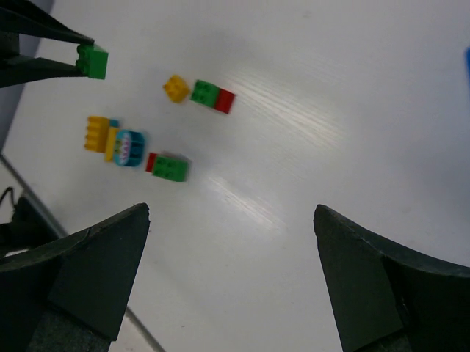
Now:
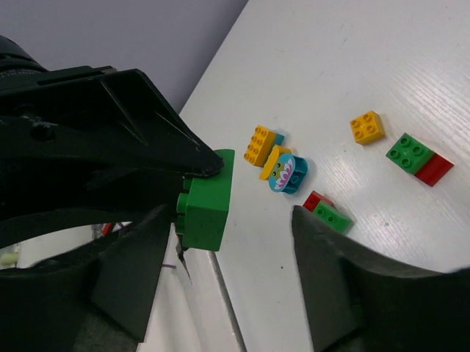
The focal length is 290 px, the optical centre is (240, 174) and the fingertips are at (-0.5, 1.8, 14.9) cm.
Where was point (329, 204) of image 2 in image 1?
[164, 156]
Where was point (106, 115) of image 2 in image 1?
out of view
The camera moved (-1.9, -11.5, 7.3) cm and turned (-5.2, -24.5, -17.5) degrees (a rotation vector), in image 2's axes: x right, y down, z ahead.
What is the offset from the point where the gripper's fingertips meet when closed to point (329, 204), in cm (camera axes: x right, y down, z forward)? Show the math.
Match in image 1: (164, 156)
Lens distortion: small
Without the rotation = (164, 156) rotated by (5.2, 24.5, 17.5) degrees = (301, 127)
Shift in y = 127 - 204 = -77 px
Pixels from centre = 127 - 174 = -47 px
Depth = (focal length · move down - pixels from centre · move ahead) / shift = (290 · (-11.5) - (-47) · 7.3) / (-77) = (-3335 - (-343.1)) / (-77) = -2991.9 / (-77) = 38.9 cm
Right of the camera = (x - centre x) · depth / focal length = (329 - 240) · 38.9 / 290 = 11.9 cm
Down from the camera = (y - centre y) · depth / focal length = (204 - 174) · 38.9 / 290 = 4.0 cm
From the fingertips = (right, down, depth) - fingertips = (11.9, 4.0, 38.9) - (-0.5, 1.8, 14.9) = (12.4, 2.2, 24.0) cm
Would closing now pinch that exact spot? no
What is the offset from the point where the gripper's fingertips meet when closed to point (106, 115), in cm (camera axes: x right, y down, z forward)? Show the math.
Match in image 1: out of view, so can't triangulate
Depth by eye ≈ 15.3 cm
Right of the camera ≈ -7.2 cm
Down from the camera ≈ -3.2 cm
From the fingertips = (right, down, depth) - fingertips = (-7.2, -3.2, 15.3) - (-0.5, 1.8, 14.9) = (-6.7, -5.0, 0.4) cm
Would closing now pinch that exact spot? no
